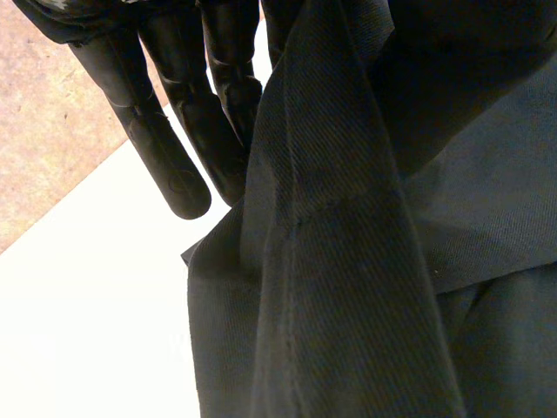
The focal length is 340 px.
Looking at this photo, what's the depth of the point at (x=98, y=97)? No need to be exact.
62 cm

What's the distance to the point at (x=42, y=313) from the camera position? No need to be exact.
48 cm

What's the z-distance of the point at (x=84, y=180) from the camera? No need to be exact.
65 cm

how far past the point at (x=135, y=349) is the point at (x=27, y=333), depth-wise
No need to be exact.
6 cm

How far off is the point at (x=74, y=390) from whoever took this picture? No need to be exact.
39 cm

